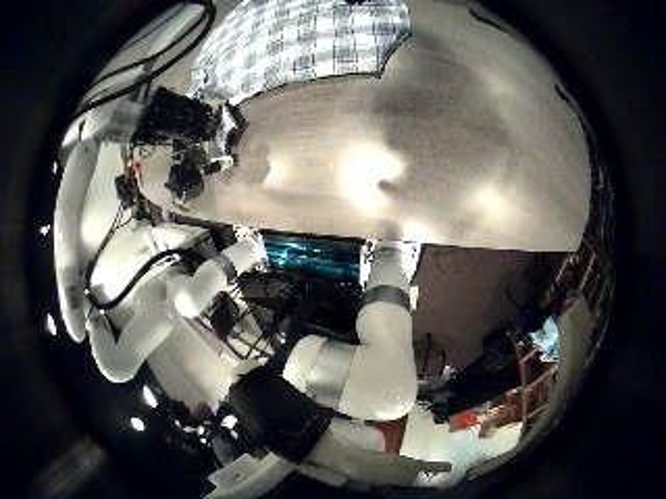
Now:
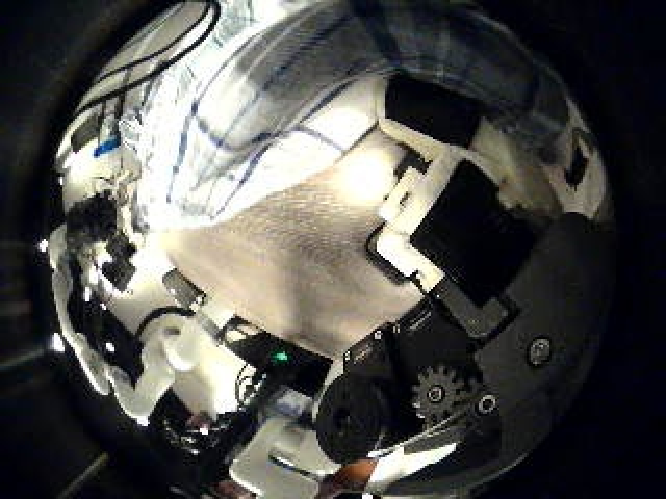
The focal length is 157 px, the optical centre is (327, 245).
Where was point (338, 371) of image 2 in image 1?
[380, 273]
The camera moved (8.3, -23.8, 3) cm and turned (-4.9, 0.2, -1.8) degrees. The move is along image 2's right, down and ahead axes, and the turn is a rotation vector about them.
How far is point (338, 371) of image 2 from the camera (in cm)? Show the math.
Match in image 1: (380, 273)
Lens distortion: too large to triangulate
Depth ≈ 28.2 cm
